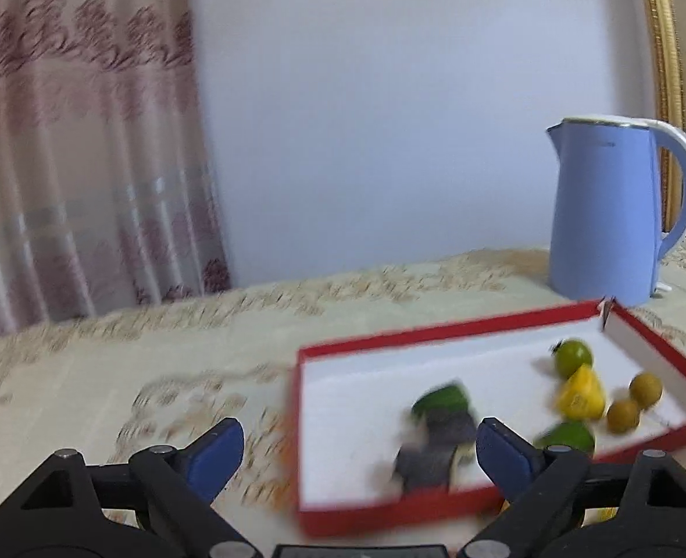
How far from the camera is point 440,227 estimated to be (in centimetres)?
116.5

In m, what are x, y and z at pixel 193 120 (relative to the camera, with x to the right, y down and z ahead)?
(-0.459, -0.494, 1.230)

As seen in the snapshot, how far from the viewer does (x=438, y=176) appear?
1.118 meters

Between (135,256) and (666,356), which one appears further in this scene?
(135,256)

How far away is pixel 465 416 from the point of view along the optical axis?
0.261 metres

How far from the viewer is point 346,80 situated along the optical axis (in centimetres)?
109.3

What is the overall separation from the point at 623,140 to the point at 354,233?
2.887 feet

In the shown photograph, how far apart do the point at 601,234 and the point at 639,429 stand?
10.71 inches

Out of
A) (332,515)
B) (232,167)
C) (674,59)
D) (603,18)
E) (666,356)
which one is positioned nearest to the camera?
(332,515)

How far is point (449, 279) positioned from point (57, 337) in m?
0.580

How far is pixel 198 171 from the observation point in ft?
4.200

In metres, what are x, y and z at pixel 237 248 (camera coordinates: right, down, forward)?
(-0.338, -0.100, 1.368)

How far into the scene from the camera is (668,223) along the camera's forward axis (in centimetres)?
80.3

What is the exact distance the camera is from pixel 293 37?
109.1 centimetres

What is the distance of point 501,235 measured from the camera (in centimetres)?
112.8

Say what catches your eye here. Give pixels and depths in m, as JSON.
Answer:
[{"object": "patterned tablecloth", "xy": [74, 376], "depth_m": 0.435}, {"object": "tall blue kettle", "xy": [612, 212], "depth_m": 0.442}, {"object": "round green fruit", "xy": [574, 357], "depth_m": 0.321}, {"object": "red-rimmed white tray", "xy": [394, 515], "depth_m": 0.211}]

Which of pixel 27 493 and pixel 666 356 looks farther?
pixel 666 356

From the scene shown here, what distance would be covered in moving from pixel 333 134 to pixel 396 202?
0.849ft
